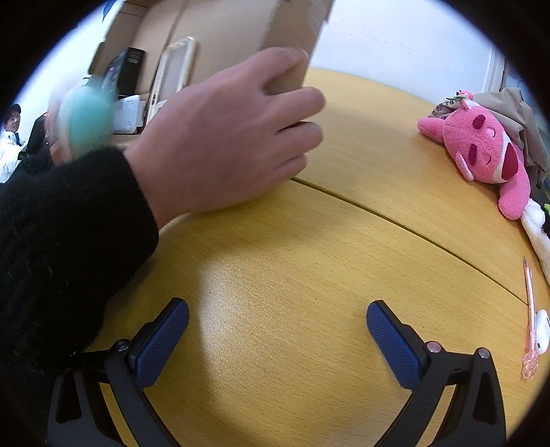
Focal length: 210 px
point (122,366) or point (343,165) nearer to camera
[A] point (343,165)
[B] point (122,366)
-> [B] point (122,366)
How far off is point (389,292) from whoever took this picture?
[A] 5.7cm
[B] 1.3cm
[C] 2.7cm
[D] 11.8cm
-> [D] 11.8cm
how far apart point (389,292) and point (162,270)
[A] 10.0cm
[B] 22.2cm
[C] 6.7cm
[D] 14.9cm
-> [D] 14.9cm
